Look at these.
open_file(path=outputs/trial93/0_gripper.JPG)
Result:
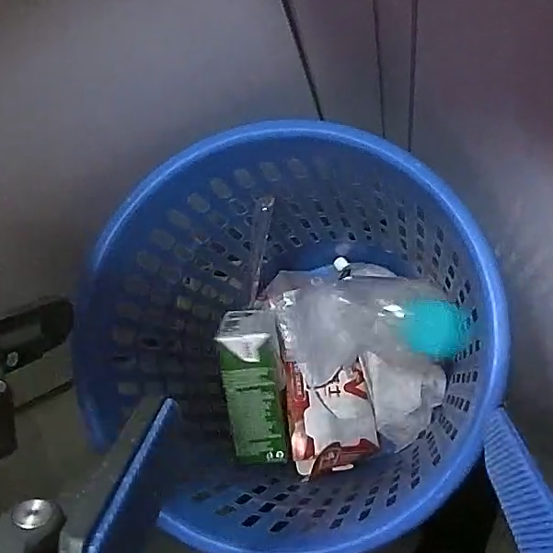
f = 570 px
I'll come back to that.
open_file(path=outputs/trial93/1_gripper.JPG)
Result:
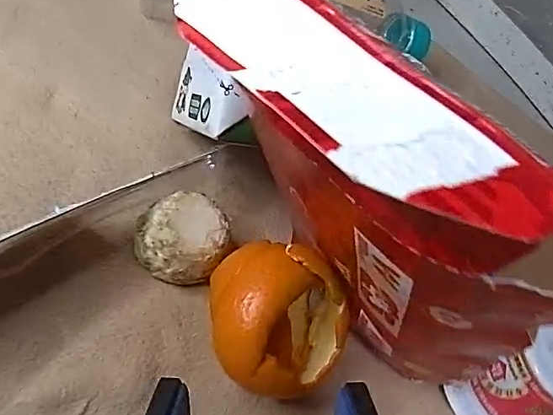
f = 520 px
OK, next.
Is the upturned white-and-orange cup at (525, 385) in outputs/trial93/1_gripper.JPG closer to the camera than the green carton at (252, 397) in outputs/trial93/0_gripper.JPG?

Yes.

